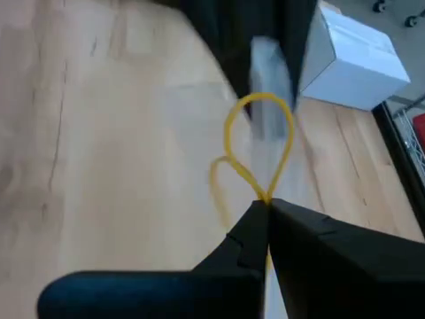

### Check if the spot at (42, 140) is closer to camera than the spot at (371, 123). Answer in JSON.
{"value": true}

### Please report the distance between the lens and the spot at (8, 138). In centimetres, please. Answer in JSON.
{"value_cm": 23.7}

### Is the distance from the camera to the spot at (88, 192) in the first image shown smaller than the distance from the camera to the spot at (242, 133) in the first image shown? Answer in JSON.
{"value": true}

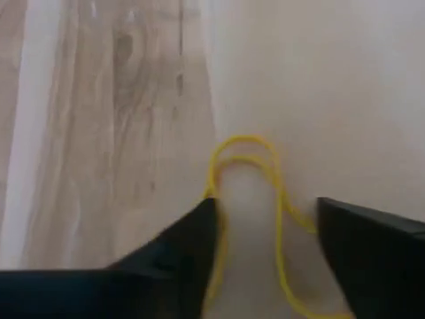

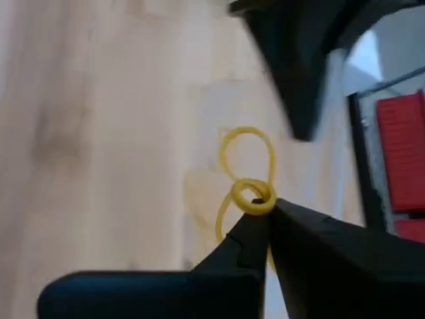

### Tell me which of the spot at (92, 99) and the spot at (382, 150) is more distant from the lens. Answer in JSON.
{"value": "spot at (382, 150)"}

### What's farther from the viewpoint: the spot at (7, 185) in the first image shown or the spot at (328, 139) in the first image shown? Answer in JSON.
{"value": "spot at (328, 139) in the first image shown"}

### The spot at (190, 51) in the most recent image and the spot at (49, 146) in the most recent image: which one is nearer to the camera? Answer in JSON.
{"value": "spot at (49, 146) in the most recent image"}

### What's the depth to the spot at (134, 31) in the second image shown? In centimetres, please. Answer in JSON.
{"value_cm": 12.4}

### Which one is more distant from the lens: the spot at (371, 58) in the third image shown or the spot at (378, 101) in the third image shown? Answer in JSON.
{"value": "spot at (378, 101) in the third image shown"}

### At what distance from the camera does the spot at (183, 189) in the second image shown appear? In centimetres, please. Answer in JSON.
{"value_cm": 10.2}

